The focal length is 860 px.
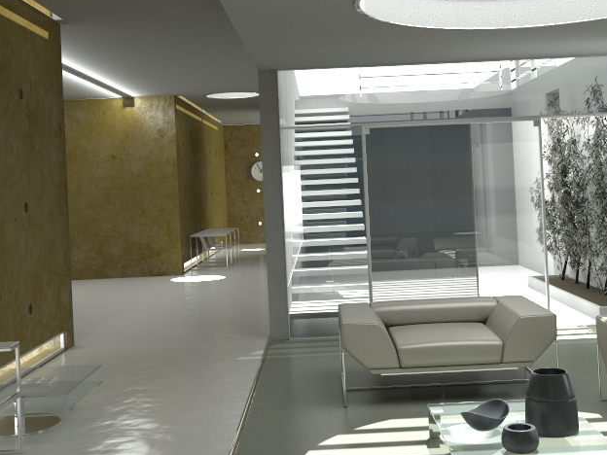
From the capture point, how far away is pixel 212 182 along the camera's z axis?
68.5 feet

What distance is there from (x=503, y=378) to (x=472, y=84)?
3.26 metres

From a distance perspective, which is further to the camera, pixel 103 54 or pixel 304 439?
pixel 103 54

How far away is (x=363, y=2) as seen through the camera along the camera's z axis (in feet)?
19.1

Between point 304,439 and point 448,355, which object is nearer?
point 304,439

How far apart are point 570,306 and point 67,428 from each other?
608 cm

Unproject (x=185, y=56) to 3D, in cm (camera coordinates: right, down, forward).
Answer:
(-156, -225, 1132)

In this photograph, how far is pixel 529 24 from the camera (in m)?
6.65

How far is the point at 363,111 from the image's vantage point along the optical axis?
8.58 meters

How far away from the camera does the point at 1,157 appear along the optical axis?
7107mm

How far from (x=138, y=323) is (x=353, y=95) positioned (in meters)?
3.85

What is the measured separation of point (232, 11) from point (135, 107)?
10468 millimetres

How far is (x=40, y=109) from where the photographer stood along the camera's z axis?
813 centimetres

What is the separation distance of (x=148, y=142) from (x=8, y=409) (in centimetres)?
1054

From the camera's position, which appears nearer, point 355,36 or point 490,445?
point 490,445

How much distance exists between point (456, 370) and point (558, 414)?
5.50ft

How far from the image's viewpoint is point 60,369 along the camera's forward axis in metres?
6.23

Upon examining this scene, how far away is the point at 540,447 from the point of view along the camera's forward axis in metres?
4.23

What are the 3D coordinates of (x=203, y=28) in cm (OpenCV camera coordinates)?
(-109, -218, 939)

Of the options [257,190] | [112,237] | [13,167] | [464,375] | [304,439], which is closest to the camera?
[304,439]

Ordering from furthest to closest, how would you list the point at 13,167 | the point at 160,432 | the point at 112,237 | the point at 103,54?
the point at 112,237 → the point at 103,54 → the point at 13,167 → the point at 160,432

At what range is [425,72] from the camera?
336 inches

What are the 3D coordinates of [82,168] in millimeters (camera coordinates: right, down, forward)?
(-4040, -1081, 15832)
